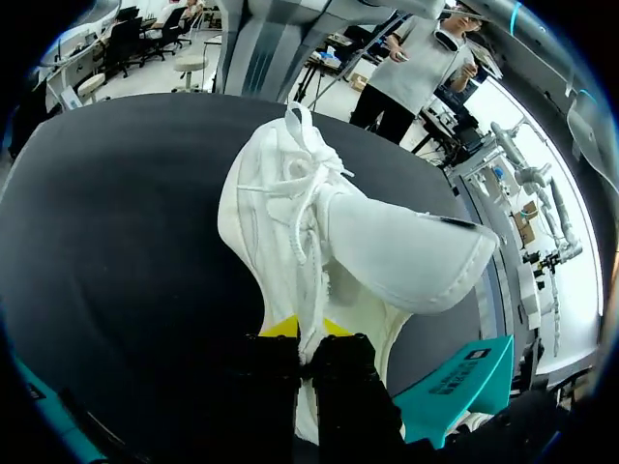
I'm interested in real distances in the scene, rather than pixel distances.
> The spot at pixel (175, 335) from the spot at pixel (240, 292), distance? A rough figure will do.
10 cm
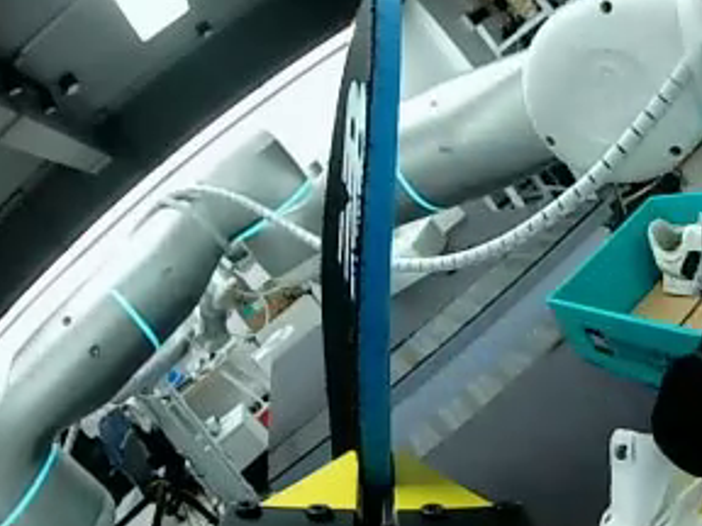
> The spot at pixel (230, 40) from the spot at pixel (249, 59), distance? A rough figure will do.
30 cm
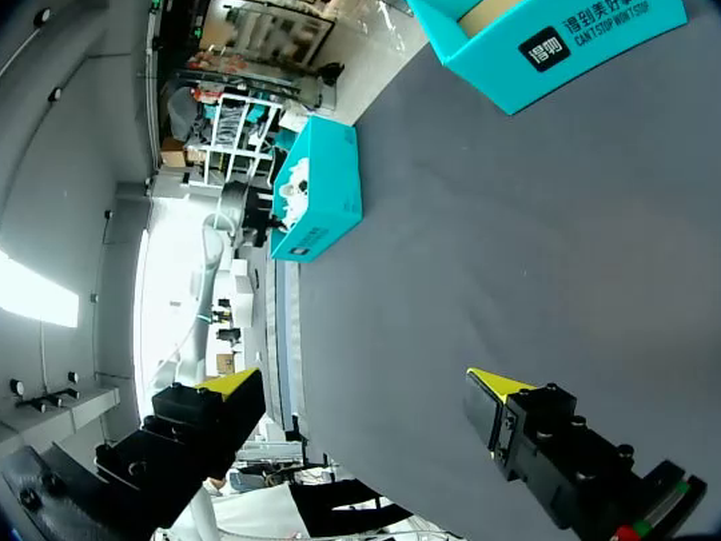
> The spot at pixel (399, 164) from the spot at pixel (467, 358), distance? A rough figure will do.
39 cm
